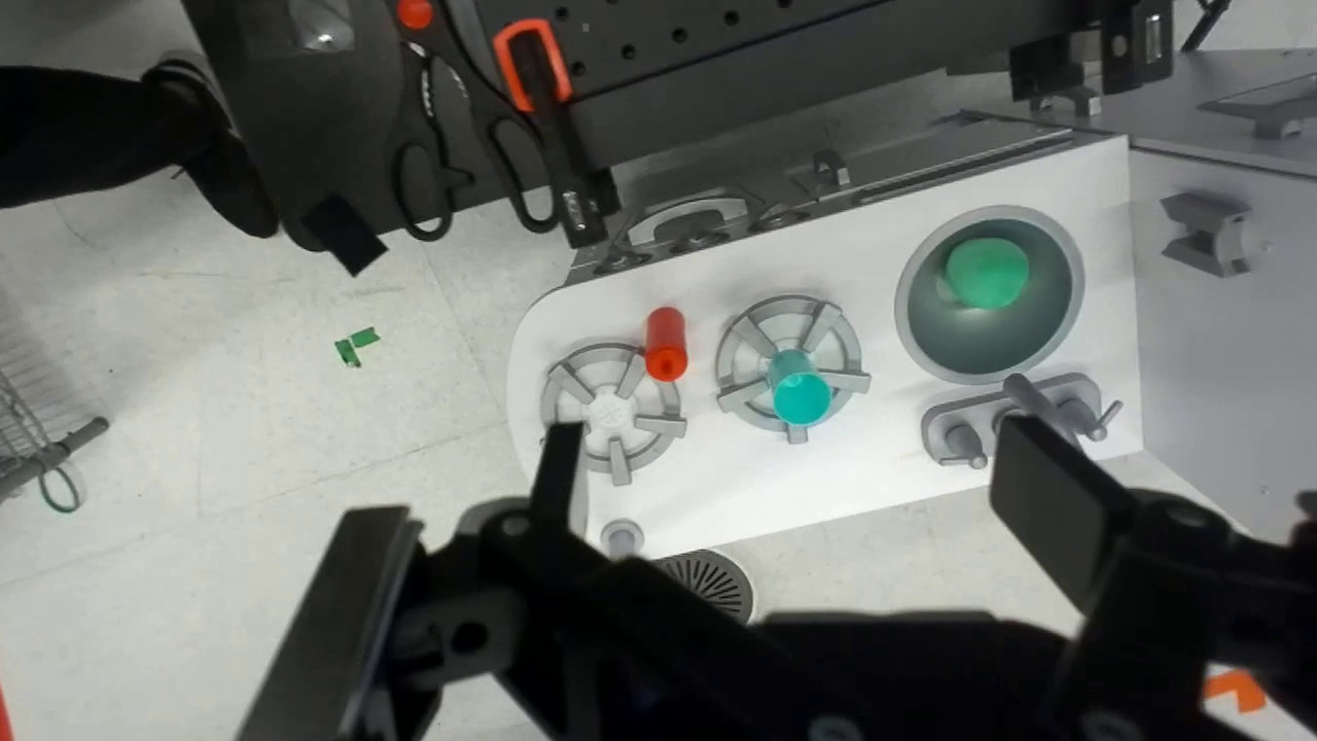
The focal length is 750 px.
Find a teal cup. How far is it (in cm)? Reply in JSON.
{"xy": [802, 395], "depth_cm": 64.7}
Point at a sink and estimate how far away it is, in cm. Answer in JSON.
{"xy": [1075, 297], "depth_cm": 69.6}
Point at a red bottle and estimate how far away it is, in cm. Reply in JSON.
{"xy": [666, 339], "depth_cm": 64.6}
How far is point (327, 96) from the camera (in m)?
0.393
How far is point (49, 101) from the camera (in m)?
0.749
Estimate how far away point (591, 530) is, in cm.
78.9
